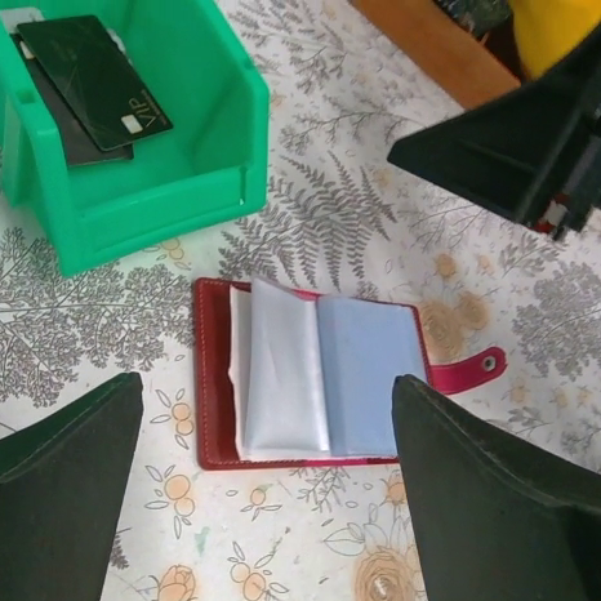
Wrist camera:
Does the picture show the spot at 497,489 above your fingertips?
no
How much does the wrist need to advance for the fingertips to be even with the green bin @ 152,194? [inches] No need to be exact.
about 5 in
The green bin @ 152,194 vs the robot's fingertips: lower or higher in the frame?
higher
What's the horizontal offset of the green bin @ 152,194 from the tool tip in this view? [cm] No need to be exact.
6 cm to the left
